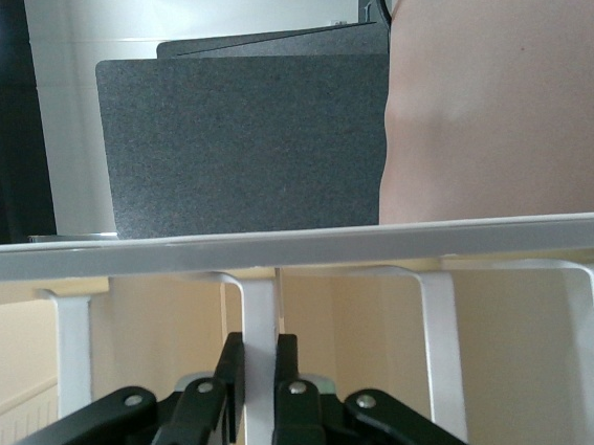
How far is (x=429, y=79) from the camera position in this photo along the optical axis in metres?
0.396

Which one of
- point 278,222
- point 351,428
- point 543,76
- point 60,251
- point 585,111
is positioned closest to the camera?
point 351,428

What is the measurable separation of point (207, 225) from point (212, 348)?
248.0 centimetres

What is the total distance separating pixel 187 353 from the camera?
0.222 meters

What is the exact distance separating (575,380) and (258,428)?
0.135 m

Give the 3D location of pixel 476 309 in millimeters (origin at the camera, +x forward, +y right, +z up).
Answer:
(196, 86, -42)

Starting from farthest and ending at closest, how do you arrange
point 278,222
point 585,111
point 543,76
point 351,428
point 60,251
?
point 278,222 → point 543,76 → point 585,111 → point 60,251 → point 351,428

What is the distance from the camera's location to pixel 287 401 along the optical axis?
0.112 m

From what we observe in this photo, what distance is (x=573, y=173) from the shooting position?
20.8 centimetres

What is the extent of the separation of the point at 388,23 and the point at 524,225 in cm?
46.5

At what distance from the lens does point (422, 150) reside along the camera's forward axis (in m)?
0.417

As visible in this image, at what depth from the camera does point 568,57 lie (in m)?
0.209

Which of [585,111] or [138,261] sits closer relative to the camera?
[138,261]

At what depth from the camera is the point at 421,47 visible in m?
0.410

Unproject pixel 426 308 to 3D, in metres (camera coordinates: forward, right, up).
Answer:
(0.151, 0.048, -0.032)

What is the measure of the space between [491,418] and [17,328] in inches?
9.61

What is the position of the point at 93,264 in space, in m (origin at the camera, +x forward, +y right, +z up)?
(0.140, -0.071, -0.015)

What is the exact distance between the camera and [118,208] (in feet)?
8.543

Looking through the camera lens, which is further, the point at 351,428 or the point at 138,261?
the point at 138,261

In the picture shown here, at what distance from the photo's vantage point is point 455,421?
0.483 ft

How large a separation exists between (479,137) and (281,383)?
254mm

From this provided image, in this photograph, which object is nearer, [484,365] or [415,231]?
[415,231]

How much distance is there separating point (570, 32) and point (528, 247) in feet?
0.436
